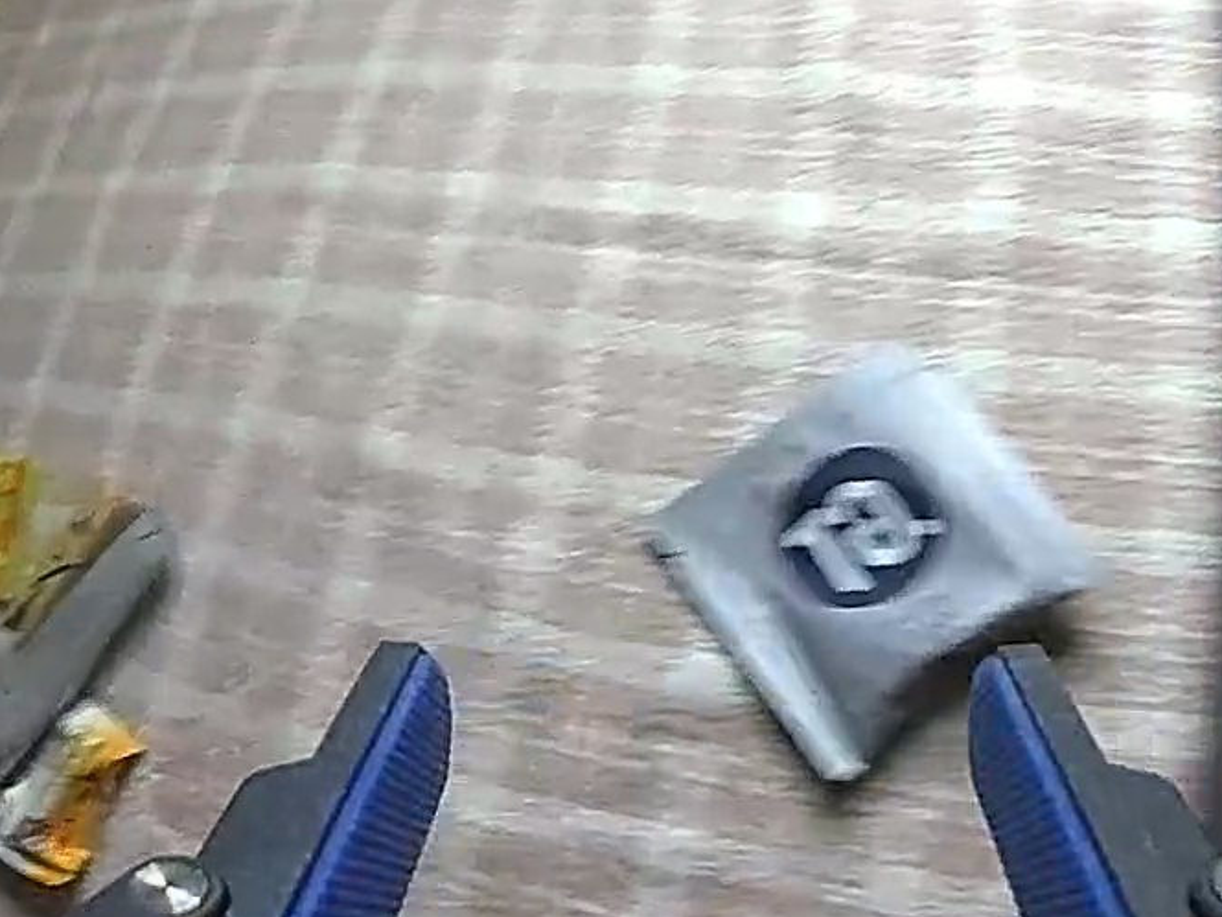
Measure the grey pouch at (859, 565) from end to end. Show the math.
Actual span ~ 7.2 cm
Edge pixels: (736, 661), (1010, 450)
Span in pixels = sqrt((1010 - 736)**2 + (661 - 450)**2) = 346 px
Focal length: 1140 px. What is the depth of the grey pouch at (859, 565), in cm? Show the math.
Depth = focal length * actual span / span in pixels = 1140 * 7.2 / 346 = 23.7 cm
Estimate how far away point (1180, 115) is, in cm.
26.4
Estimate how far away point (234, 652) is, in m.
0.27
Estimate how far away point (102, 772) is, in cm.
25.3
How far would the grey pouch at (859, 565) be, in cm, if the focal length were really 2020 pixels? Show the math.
Depth = focal length * actual span / span in pixels = 2020 * 7.2 / 346 = 42.0 cm
